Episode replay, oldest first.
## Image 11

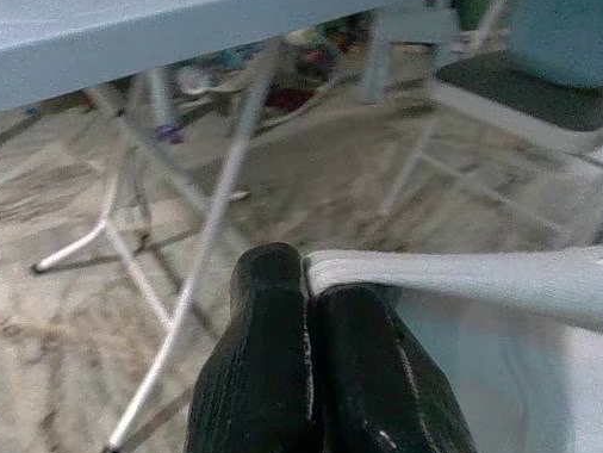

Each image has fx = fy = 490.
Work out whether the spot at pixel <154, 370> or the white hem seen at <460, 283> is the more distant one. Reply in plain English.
The spot at pixel <154, 370> is more distant.
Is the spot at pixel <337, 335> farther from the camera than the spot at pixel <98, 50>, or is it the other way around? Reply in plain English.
The spot at pixel <98, 50> is deeper.
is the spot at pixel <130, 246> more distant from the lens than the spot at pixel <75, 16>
Yes.
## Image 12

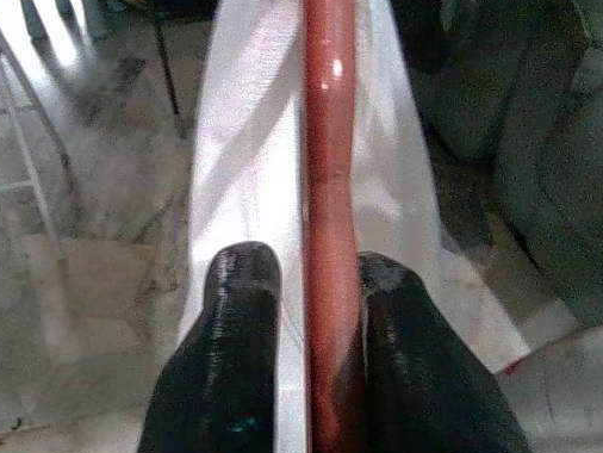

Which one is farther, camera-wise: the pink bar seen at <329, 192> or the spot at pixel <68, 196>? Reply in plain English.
The spot at pixel <68, 196>, by depth.
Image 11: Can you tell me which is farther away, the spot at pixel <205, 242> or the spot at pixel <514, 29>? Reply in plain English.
The more distant is the spot at pixel <514, 29>.
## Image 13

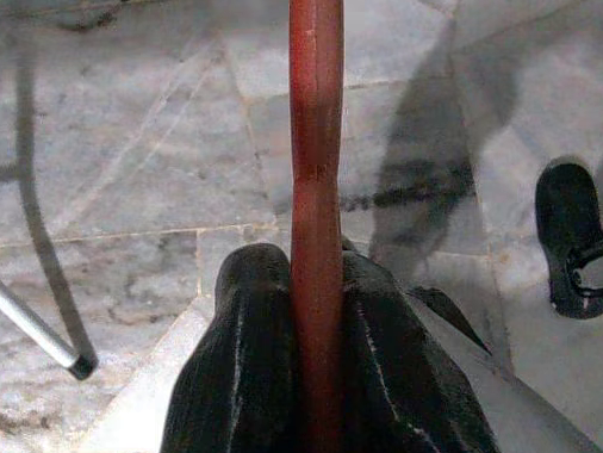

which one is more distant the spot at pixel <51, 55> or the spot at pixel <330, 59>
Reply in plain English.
the spot at pixel <51, 55>
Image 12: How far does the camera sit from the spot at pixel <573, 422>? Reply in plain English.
0.309 m, roughly.
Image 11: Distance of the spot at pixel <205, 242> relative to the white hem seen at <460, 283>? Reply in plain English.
That's roughly 0.701 m.
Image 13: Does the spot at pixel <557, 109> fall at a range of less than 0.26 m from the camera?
No.
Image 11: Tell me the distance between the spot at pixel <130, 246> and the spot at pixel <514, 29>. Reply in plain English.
1.008 m
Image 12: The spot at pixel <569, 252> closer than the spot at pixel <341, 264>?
No.
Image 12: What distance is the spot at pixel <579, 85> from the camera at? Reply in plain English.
Estimated at 0.858 m.
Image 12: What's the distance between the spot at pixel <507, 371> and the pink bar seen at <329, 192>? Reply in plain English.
Straight line: 0.365 m.
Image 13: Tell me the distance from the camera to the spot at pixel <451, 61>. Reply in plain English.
0.629 m.
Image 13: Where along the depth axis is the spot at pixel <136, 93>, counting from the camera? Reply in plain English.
It's about 0.626 m away.
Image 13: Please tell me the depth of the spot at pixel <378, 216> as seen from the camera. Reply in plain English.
The camera is 0.631 m from the spot at pixel <378, 216>.
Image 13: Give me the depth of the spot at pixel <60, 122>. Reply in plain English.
The camera is 0.625 m from the spot at pixel <60, 122>.
